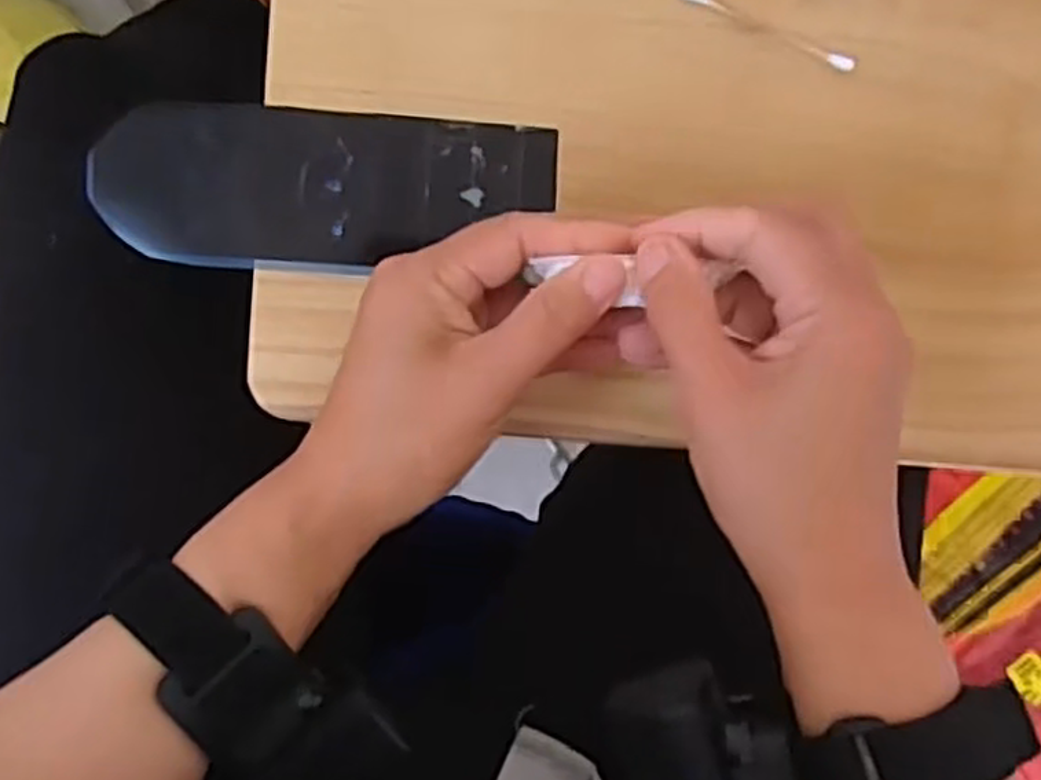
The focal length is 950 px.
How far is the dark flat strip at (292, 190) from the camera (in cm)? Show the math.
Opposite edges: (85, 178), (558, 193)
True size ≈ 18.2 cm
Size in pixels = √((558 - 85)² + (193 - 178)²) = 473 px
Depth = focal length × true size / size in pixels = 950 × 18.2 / 473 = 36.6 cm
